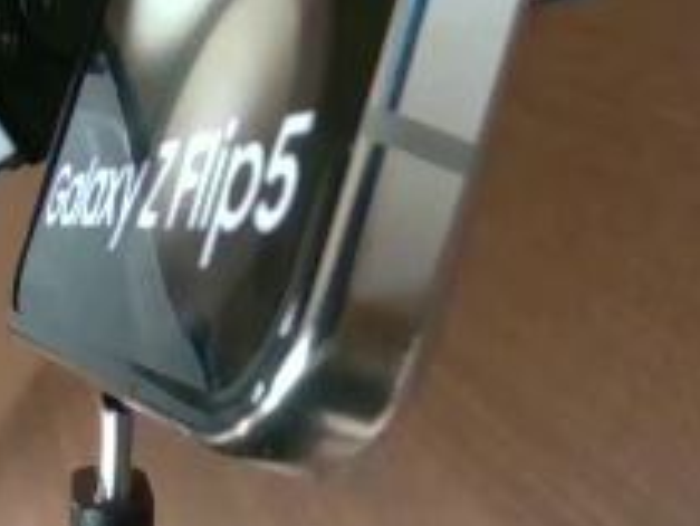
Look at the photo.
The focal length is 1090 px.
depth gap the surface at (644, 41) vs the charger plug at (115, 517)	451 mm
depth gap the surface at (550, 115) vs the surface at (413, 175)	509 mm
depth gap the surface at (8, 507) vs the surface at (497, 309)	294 mm
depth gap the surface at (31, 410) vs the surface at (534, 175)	320 mm
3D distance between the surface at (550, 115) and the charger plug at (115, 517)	498 mm
